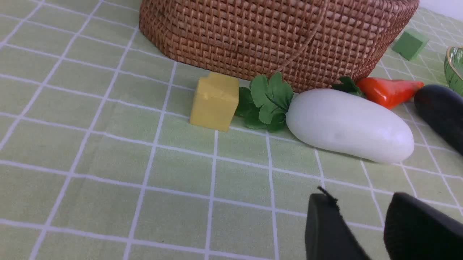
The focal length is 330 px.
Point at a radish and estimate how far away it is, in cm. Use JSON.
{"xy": [349, 125], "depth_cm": 27.1}
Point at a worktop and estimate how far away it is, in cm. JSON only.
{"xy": [108, 162], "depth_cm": 21.8}
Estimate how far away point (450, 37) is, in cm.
65.8
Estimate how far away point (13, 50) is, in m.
0.26
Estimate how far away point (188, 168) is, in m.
0.24
